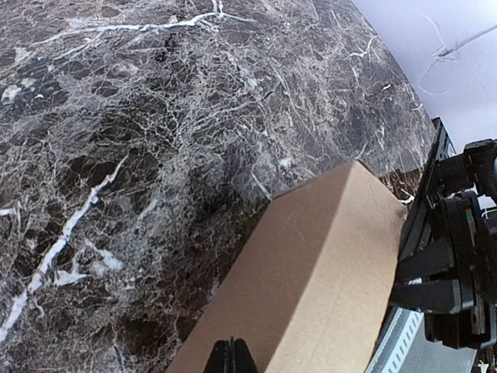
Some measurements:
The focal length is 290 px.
- Which way should the end effector shift to line up with the cardboard near (303,293), left or right?
- right
- Along the gripper's forward direction, how far do the fingertips have left to the cardboard near (303,293) in cm?
- around 2.5 cm
